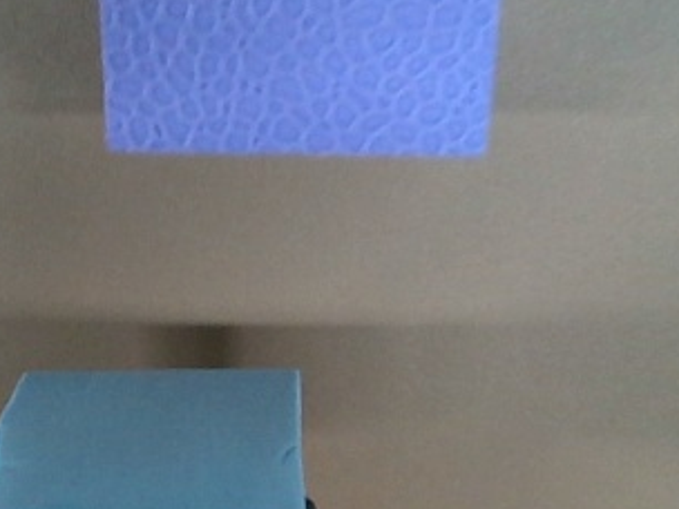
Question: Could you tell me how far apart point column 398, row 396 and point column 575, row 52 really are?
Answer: 0.091 meters.

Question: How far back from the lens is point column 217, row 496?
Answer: 0.135 meters.

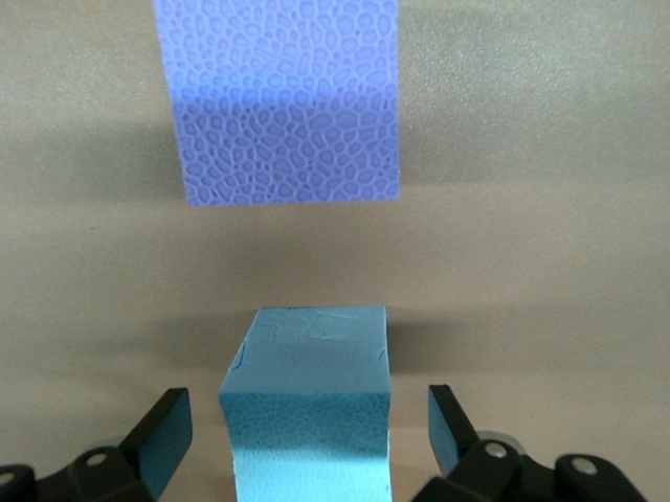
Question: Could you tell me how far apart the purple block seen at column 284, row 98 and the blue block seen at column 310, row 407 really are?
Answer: 0.094 meters.

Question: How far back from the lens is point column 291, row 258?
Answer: 0.180 meters.

